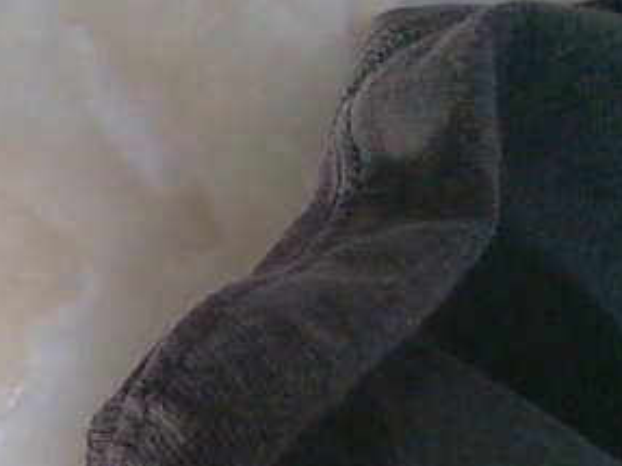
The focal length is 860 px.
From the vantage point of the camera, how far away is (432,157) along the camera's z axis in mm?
124

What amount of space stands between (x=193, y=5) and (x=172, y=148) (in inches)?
0.93

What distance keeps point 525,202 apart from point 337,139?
33mm

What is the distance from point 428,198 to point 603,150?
0.04 meters

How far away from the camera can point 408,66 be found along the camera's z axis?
0.14 metres

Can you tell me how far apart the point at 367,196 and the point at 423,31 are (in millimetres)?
35

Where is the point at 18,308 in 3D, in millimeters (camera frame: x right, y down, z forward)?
(-50, 13, 140)

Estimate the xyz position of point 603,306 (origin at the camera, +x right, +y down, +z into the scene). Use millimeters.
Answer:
(49, 13, 156)

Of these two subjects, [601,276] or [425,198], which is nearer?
[425,198]

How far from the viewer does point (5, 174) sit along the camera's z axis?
0.14 m

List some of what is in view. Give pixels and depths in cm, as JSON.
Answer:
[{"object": "grey shirt", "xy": [553, 332], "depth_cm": 15.6}]

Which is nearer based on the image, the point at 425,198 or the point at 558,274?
the point at 425,198

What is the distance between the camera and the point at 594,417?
0.16 metres

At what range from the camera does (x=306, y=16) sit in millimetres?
152

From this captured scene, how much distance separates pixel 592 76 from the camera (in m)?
0.15

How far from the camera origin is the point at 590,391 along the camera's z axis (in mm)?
159

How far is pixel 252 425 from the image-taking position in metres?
0.08
